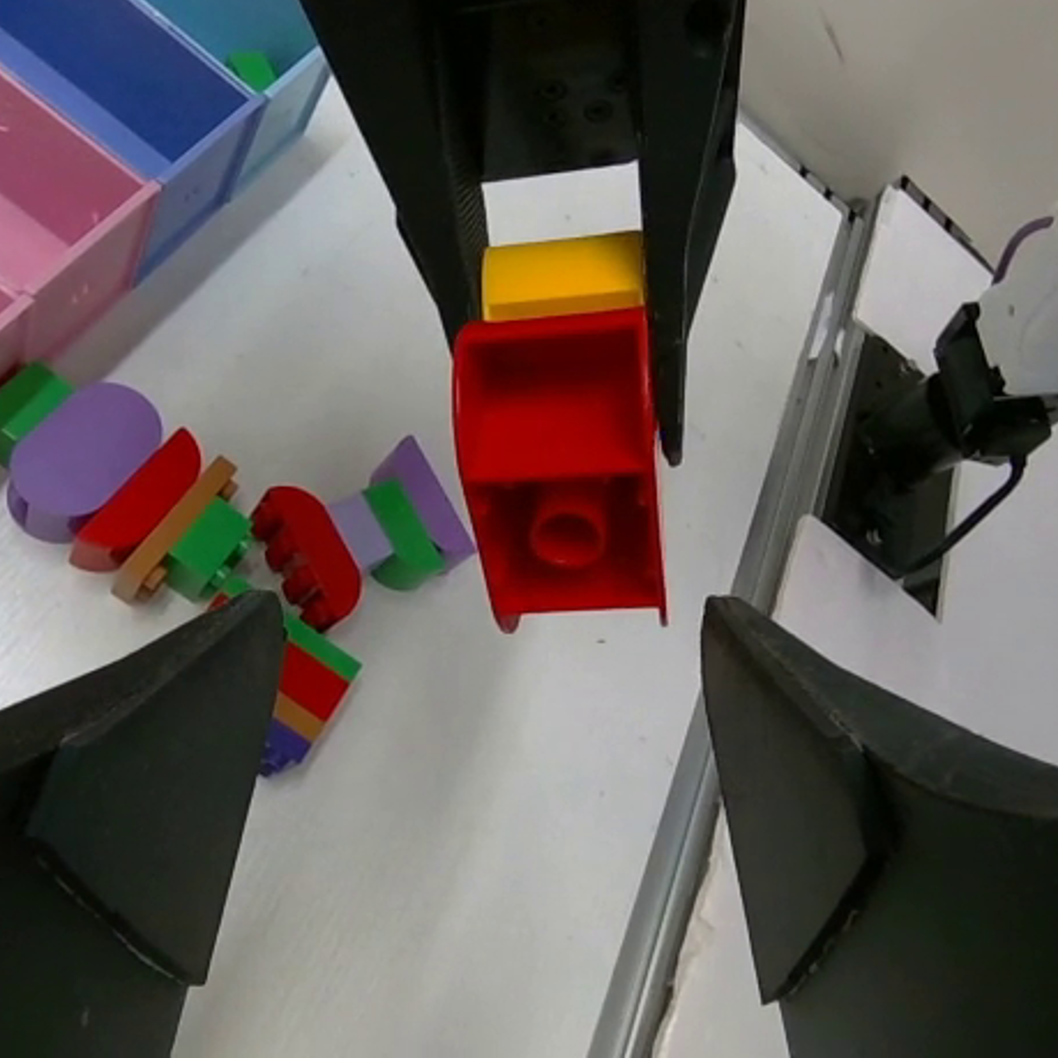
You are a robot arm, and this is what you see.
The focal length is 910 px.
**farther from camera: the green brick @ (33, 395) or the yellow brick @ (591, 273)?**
green brick

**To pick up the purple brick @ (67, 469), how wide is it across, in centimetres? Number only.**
3.7

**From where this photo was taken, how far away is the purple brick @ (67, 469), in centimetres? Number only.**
34.3

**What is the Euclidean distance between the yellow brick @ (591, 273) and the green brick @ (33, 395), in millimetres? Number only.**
266

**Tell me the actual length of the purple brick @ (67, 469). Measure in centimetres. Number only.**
6.7

